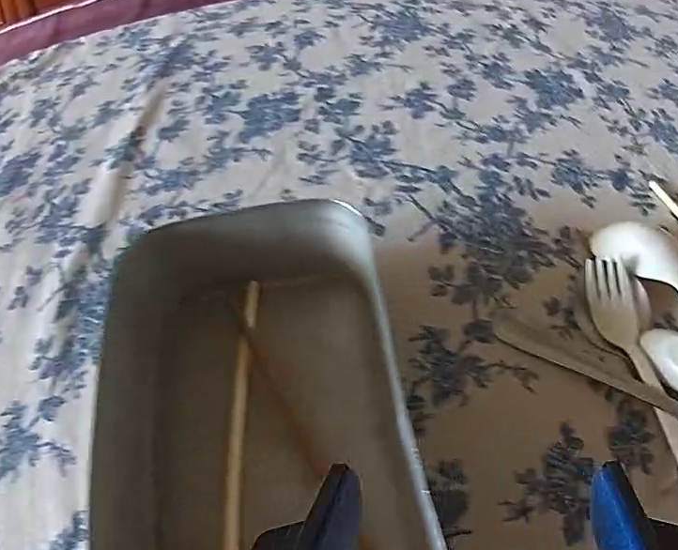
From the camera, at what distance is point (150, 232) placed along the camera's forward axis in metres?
0.273

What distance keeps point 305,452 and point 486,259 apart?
148 millimetres

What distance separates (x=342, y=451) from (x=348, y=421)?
0.050 feet

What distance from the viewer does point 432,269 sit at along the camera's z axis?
1.022ft

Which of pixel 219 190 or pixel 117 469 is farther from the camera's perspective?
pixel 219 190

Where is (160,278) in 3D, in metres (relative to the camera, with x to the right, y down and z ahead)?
(-0.092, 0.000, 0.286)

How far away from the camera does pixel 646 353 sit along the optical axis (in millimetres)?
252

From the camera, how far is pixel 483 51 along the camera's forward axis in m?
0.492

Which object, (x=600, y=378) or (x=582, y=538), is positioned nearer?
(x=582, y=538)

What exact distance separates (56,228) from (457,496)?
31.9 cm

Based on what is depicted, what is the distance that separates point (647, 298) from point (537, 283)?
0.198ft

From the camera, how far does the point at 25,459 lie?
0.258m

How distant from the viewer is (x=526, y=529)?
0.210 m

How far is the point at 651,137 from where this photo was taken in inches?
15.29

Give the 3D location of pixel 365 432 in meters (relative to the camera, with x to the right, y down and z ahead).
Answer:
(0.011, 0.069, 0.249)

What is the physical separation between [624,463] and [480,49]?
0.401m

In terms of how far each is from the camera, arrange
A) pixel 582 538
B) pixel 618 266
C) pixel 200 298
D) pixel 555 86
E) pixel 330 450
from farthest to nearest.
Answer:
pixel 555 86 → pixel 200 298 → pixel 618 266 → pixel 330 450 → pixel 582 538

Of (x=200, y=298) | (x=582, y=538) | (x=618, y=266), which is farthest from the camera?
(x=200, y=298)

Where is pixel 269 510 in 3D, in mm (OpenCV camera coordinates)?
(-33, 97, 228)

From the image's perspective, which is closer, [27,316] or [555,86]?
[27,316]

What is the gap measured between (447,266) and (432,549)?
156 millimetres

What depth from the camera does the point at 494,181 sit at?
36.0 cm

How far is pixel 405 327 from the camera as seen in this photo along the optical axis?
0.944ft
